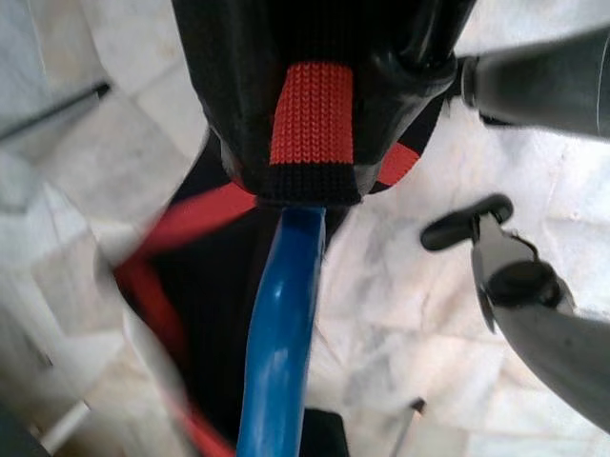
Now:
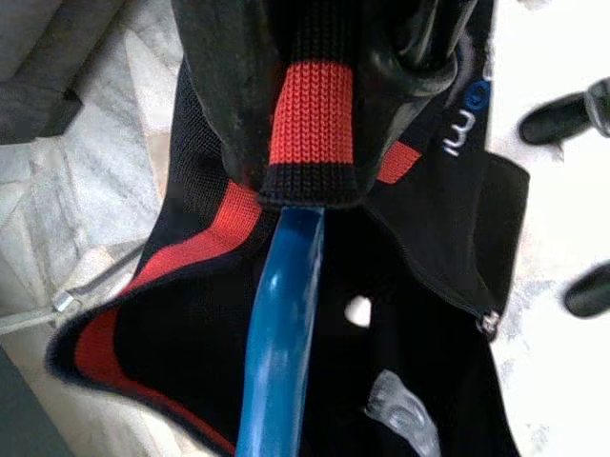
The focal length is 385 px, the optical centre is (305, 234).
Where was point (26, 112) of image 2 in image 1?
out of view
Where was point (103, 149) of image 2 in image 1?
out of view
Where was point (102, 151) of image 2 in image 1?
out of view
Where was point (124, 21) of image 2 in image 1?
out of view
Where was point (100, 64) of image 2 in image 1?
out of view
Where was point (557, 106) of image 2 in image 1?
hidden
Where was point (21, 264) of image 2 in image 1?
out of view
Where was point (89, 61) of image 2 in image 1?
out of view
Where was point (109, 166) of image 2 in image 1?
out of view
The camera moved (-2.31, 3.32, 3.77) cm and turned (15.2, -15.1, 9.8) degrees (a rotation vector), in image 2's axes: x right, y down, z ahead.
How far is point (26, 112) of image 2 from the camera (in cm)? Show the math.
Same point in image 1: out of view, so can't triangulate
Depth by eye ≈ 86.4 cm
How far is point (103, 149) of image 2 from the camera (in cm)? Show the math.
Same point in image 1: out of view, so can't triangulate
Depth by eye ≈ 102.1 cm
